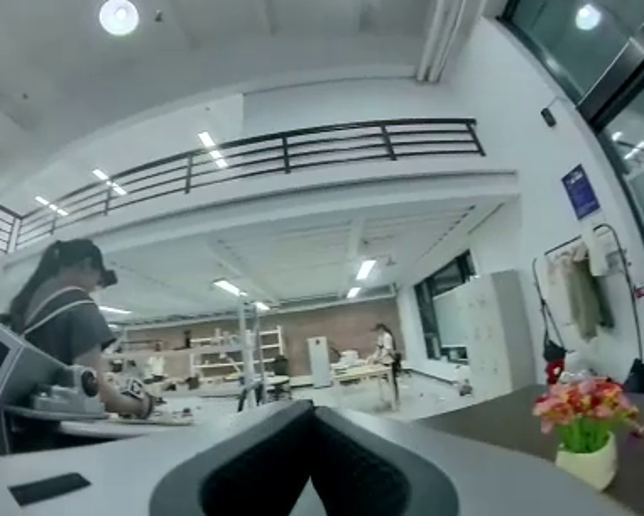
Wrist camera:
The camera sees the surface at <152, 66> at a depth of 10.2 feet.
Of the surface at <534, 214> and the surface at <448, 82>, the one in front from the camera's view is the surface at <534, 214>.
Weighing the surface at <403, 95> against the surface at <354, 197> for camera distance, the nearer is the surface at <354, 197>.
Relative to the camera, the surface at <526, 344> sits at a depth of 8.1 feet.
